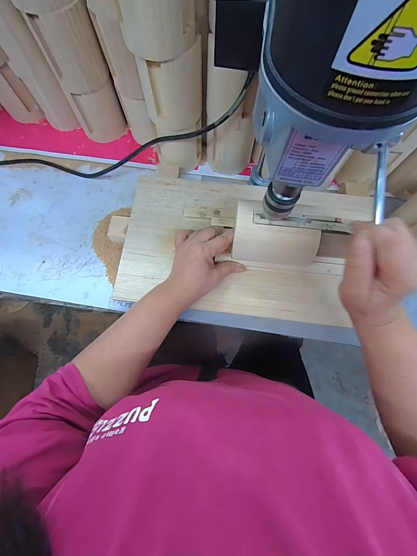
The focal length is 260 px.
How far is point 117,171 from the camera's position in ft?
1.531

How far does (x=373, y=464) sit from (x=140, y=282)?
0.313 metres

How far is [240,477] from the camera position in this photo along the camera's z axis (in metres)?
0.165

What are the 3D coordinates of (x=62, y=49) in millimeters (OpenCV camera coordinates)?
(-192, -301, 331)

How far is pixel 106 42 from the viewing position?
0.321 meters

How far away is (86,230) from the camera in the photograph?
1.416 ft

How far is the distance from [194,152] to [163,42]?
0.176m

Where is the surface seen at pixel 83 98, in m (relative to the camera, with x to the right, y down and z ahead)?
(-0.200, -0.287, 0.405)

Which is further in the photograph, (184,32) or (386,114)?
(184,32)

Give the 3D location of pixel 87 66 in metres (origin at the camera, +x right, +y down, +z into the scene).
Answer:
(-0.171, -0.299, 0.357)

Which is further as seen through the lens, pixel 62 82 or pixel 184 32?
pixel 62 82

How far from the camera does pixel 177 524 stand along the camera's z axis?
14.0cm

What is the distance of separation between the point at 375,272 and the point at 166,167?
347mm

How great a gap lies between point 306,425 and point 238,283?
0.662ft

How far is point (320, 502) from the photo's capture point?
0.155 metres

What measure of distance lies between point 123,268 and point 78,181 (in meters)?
0.207

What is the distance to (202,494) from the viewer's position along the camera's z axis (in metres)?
0.155

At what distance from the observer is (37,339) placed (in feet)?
3.418

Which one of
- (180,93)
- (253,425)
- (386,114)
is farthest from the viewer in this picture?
(180,93)

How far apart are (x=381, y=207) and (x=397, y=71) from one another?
0.424 feet

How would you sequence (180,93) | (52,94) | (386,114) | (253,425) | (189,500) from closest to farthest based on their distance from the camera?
1. (386,114)
2. (189,500)
3. (253,425)
4. (180,93)
5. (52,94)

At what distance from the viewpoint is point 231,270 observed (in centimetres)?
36.4
